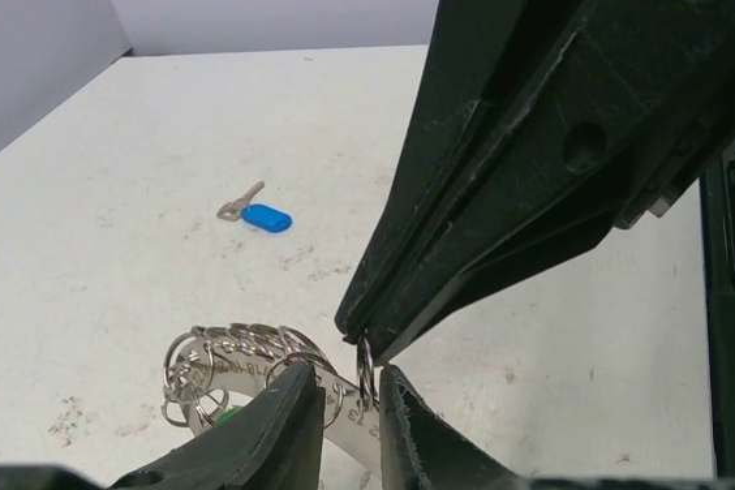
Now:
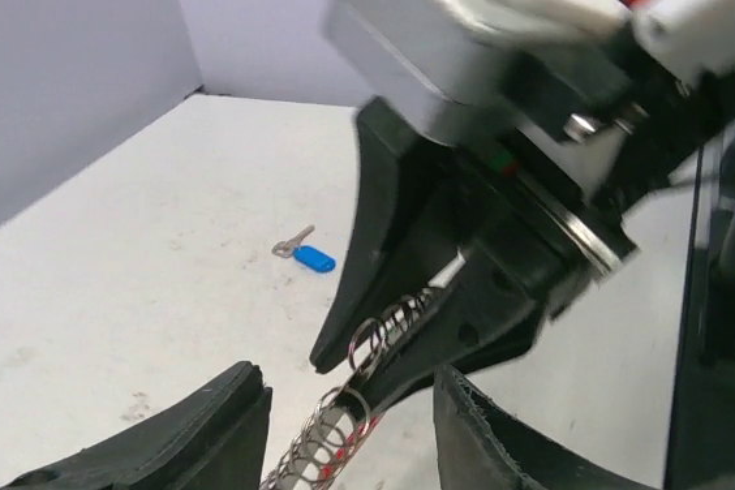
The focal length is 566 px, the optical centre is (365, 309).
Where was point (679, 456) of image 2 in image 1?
[728, 398]
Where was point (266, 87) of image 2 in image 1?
[201, 41]
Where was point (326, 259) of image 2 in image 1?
[280, 217]
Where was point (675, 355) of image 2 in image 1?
[703, 278]
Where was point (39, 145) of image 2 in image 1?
out of view
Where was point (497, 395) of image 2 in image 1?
[497, 350]
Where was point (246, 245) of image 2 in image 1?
[188, 212]
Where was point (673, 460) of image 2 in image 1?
[720, 404]
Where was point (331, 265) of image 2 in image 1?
[287, 222]
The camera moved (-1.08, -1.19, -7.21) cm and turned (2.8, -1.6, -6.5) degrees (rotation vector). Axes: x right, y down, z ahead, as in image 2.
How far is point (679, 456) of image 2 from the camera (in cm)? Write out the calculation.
Same point in image 1: (728, 398)
Lens distortion: small
With the camera's turn undone = (728, 398) rotated by (-2.8, 1.6, 6.5) degrees = (740, 471)
Parallax in x = 740 - 679 = 61 px
Pixels from centre = 740 - 365 = 375 px
Depth = (focal length * move right - pixels from centre * move ahead) / parallax = (566 * (-1.08) - 375 * (-7.21)) / 61 = (-611.28 - (-2703.75)) / 61 = 2092.47 / 61 = 34.3 cm
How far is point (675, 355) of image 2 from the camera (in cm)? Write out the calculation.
Same point in image 1: (703, 278)
Lens distortion: small
With the camera's turn undone = (703, 278) rotated by (-2.8, 1.6, 6.5) degrees = (725, 345)
Parallax in x = 725 - 675 = 50 px
Pixels from centre = 725 - 365 = 360 px
Depth = (focal length * move right - pixels from centre * move ahead) / parallax = (566 * (-1.08) - 360 * (-7.21)) / 50 = (-611.28 - (-2595.6)) / 50 = 1984.32 / 50 = 39.7 cm
